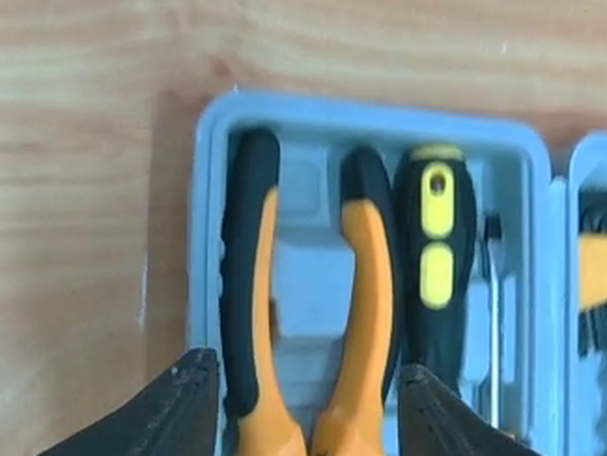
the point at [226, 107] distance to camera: 0.207 m.
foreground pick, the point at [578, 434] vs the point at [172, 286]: The point at [172, 286].
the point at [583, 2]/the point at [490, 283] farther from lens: The point at [583, 2].
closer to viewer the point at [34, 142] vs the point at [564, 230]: The point at [34, 142].
